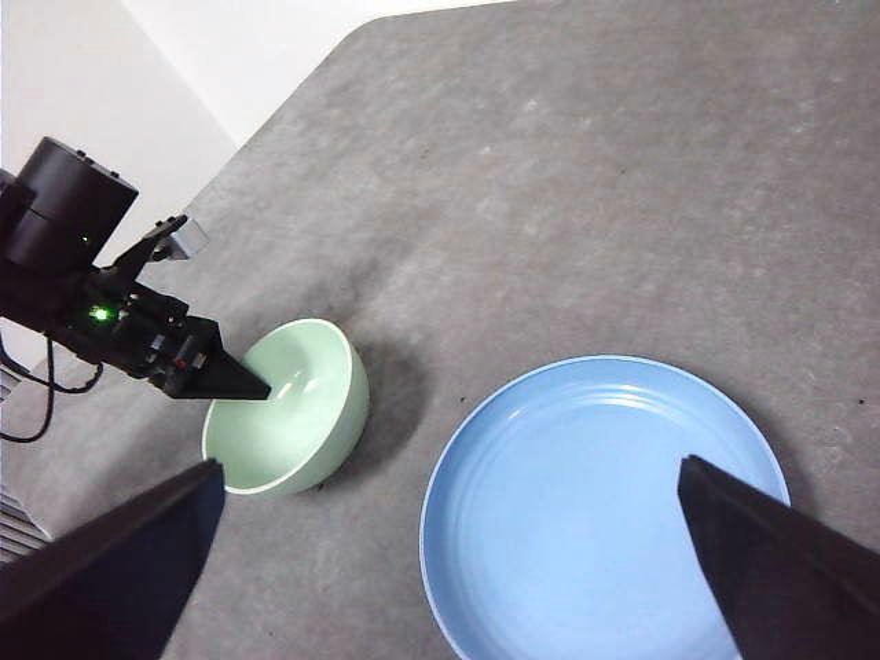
(1) What is the plate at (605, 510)'s position relative to the fingertips, in the tool frame (centimeters)? Digits only. Use signs: + is right and down and forward.
Solution: +8.7, +15.3, +18.7
(2) Is the bowl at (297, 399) leftward or rightward of the gripper?
Solution: left
(3) How far should the end effector advance along its axis to be level with the bowl (centimeters)? Digits only.
Solution: 34.0
